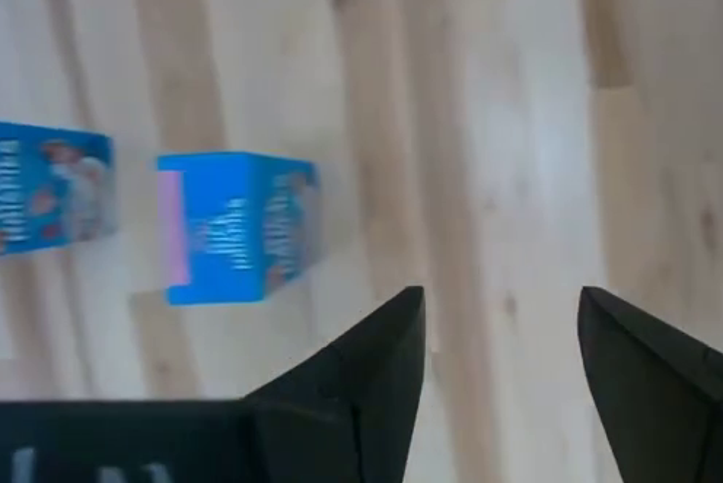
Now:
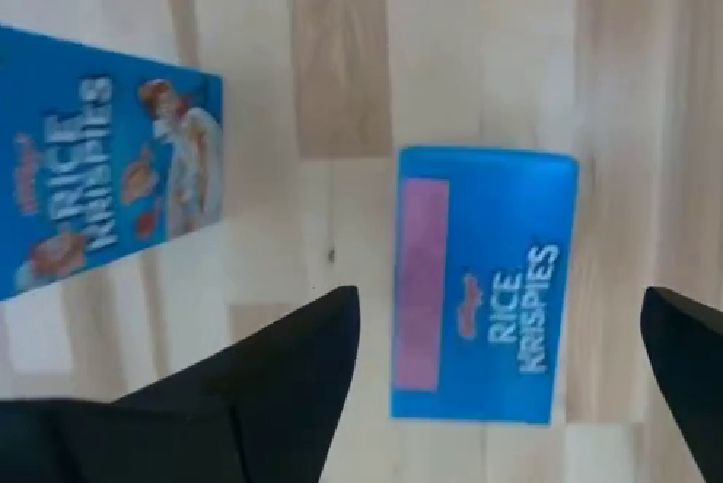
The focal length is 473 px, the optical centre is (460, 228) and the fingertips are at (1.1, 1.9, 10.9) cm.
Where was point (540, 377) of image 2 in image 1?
[245, 271]
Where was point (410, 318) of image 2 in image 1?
[167, 244]
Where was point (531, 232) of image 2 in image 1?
[226, 192]
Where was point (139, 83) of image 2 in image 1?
[38, 142]
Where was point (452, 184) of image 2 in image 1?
[184, 172]
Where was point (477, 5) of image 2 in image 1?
[276, 73]
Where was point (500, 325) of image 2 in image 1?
[216, 243]
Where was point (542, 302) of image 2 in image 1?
[241, 229]
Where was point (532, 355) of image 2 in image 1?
[238, 259]
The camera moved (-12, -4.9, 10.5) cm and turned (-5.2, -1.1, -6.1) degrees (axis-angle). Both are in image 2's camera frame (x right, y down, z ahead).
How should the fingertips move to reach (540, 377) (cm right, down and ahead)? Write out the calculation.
Match in image 1: (245, 271)
Lens distortion: small
With the camera's turn undone = (245, 271) rotated by (5.2, 1.1, 6.1) degrees = (255, 206)
Disparity in x = 255 - 540 = -285 px
Pixels from centre = 255 - 460 = -205 px
Depth = (focal length * move right - pixels from centre * move ahead) / disparity = (473 * (-12) - (-205) * 10.5) / (-285) = (-5676 - (-2152.5)) / (-285) = -3523.5 / (-285) = 12.4 cm
Right of the camera = (x - centre x) * depth / focal length = (540 - 460) * 12.4 / 473 = 2.1 cm
Down from the camera = (y - centre y) * depth / focal length = (377 - 228) * 12.4 / 473 = 3.9 cm
Offset = (right, down, depth) - fingertips = (2.1, 3.9, 12.4) - (1.1, 1.9, 10.9) = (1.0, 2.0, 1.5) cm
Would the fingertips close on that exact spot? no
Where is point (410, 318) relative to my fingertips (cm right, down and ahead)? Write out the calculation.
Match in image 1: (167, 244)
Lens distortion: small
With the camera's turn undone = (167, 244) rotated by (5.2, 1.1, 6.1) degrees = (181, 171)
Disparity in x = 181 - 410 = -229 px
Pixels from centre = 181 - 460 = -279 px
Depth = (focal length * move right - pixels from centre * move ahead) / disparity = (473 * (-12) - (-279) * 10.5) / (-229) = (-5676 - (-2929.5)) / (-229) = -2746.5 / (-229) = 12.0 cm
Right of the camera = (x - centre x) * depth / focal length = (410 - 460) * 12.0 / 473 = -1.3 cm
Down from the camera = (y - centre y) * depth / focal length = (318 - 228) * 12.0 / 473 = 2.3 cm
Offset = (right, down, depth) - fingertips = (-1.3, 2.3, 12.0) - (1.1, 1.9, 10.9) = (-2.4, 0.4, 1.1) cm
Would the fingertips close on that exact spot? maybe
